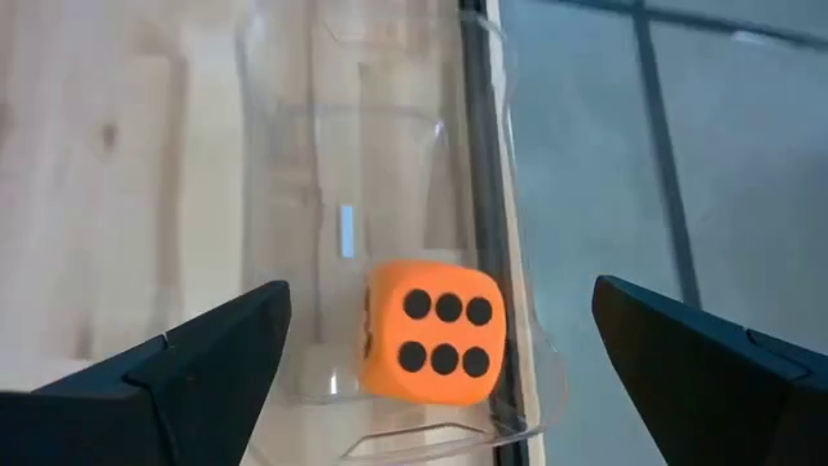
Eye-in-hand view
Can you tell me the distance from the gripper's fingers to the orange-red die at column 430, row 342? roughly 13.6 centimeters
